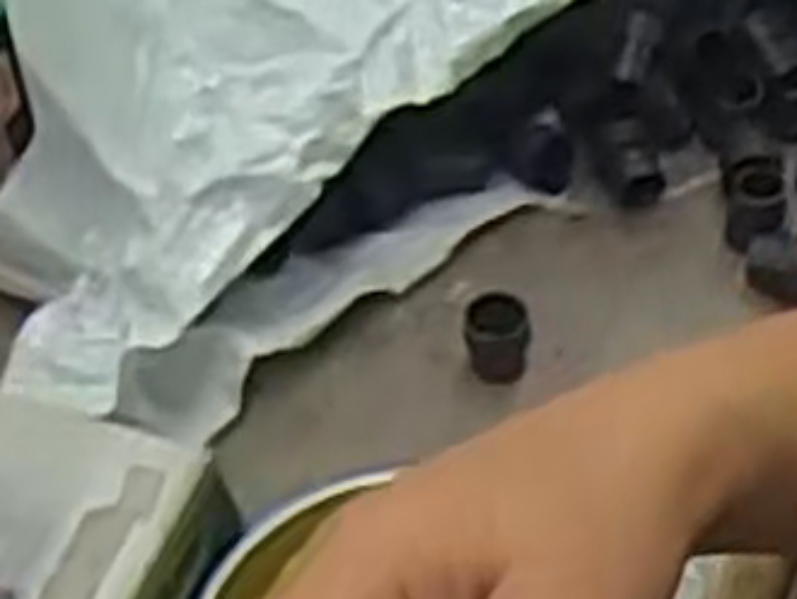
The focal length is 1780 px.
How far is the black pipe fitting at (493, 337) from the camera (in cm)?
54.4
